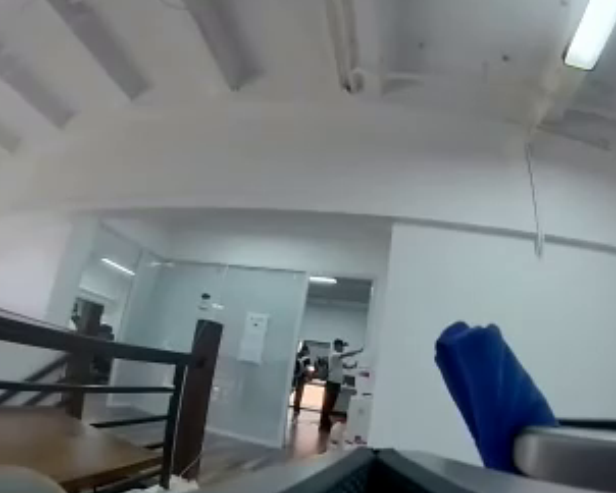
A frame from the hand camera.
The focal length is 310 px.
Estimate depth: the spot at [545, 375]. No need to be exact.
Around 56 inches.
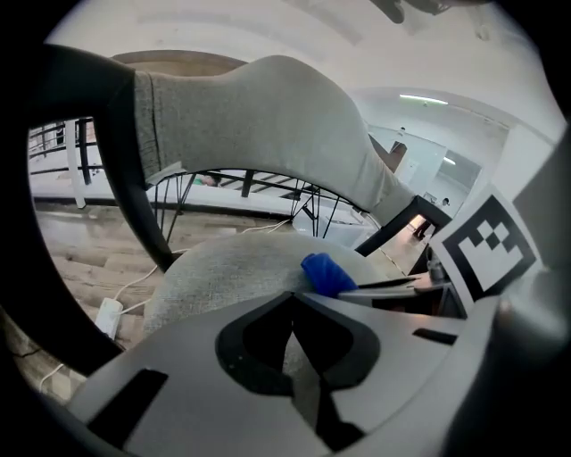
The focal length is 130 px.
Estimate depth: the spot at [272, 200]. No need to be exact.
Around 47 inches.
